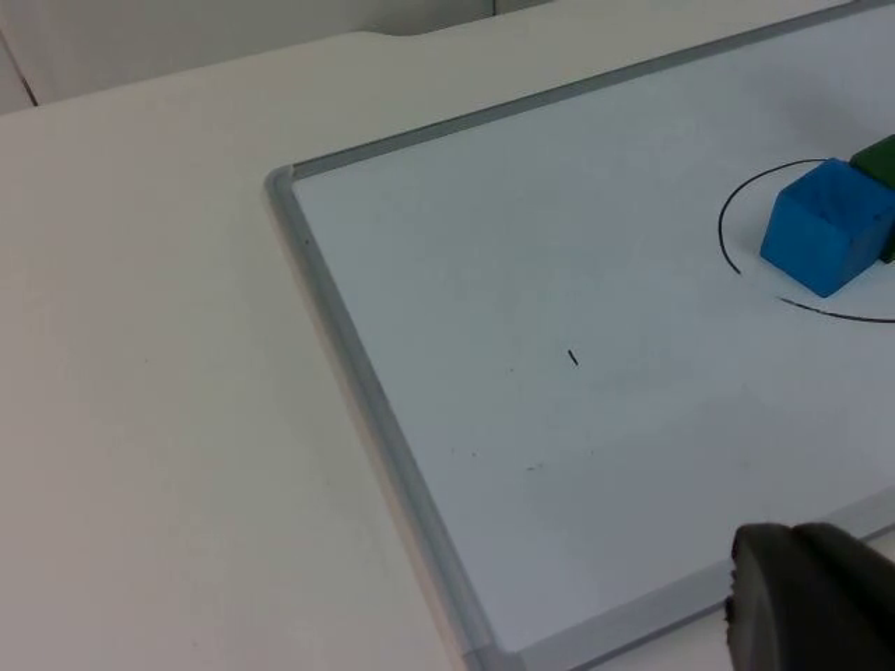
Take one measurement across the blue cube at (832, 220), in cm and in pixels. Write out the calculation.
Real size ≈ 7.0 cm
Opposite edges: (796, 280), (861, 173)
Apparent size = sqrt((861 - 796)^2 + (280 - 173)^2) = 125 px
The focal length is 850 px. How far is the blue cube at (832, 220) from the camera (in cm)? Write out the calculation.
Distance from the camera = focal length * real size / apparent size = 850 * 7.0 / 125 = 47.6 cm
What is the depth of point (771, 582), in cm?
10.0
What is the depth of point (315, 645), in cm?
39.1
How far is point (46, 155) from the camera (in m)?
0.640
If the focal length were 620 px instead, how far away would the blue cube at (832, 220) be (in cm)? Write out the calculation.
Distance from the camera = focal length * real size / apparent size = 620 * 7.0 / 125 = 34.7 cm
